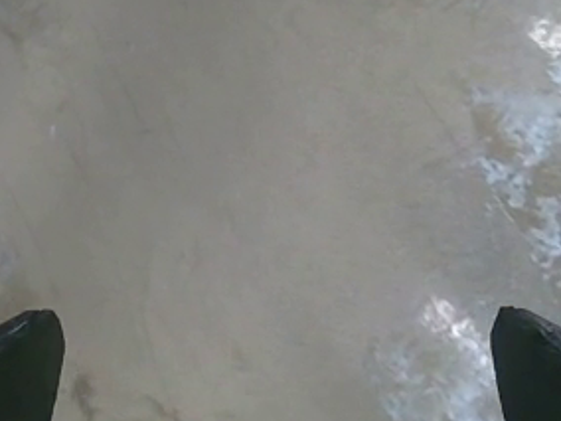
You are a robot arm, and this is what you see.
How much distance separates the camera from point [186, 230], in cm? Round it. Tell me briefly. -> That's 31 cm.
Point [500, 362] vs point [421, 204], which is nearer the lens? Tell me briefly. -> The nearer one is point [500, 362].
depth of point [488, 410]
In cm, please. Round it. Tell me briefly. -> The depth is 22 cm.
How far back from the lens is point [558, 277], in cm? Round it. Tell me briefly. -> 21 cm from the camera.
